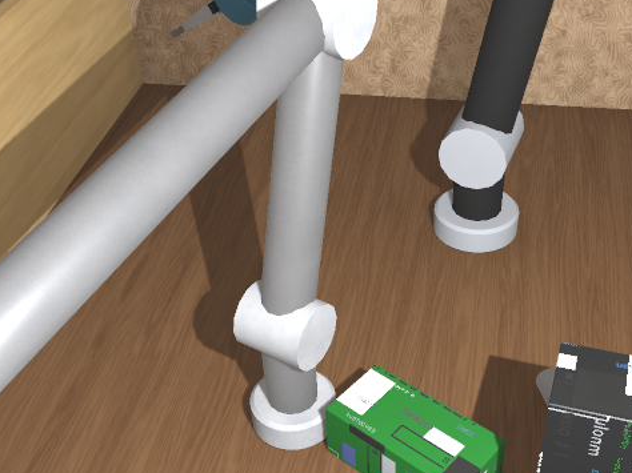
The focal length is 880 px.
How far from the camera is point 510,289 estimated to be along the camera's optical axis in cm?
100.3

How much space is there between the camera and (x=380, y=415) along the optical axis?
2.572ft

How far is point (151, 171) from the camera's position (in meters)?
0.519

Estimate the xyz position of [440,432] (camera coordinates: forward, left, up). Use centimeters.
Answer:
(76.5, -11.0, -17.3)

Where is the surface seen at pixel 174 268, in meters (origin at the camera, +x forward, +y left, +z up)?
(1.066, 0.172, -0.039)

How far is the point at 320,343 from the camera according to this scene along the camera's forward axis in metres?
0.781

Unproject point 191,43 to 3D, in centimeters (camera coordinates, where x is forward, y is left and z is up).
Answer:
(139.2, 19.5, 30.2)

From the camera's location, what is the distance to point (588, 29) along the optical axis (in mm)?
1251

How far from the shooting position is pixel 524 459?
812mm

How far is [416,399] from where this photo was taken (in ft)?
2.614

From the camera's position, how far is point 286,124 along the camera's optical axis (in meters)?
0.693

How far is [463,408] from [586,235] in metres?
0.330

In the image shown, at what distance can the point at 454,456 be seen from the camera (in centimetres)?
74.3
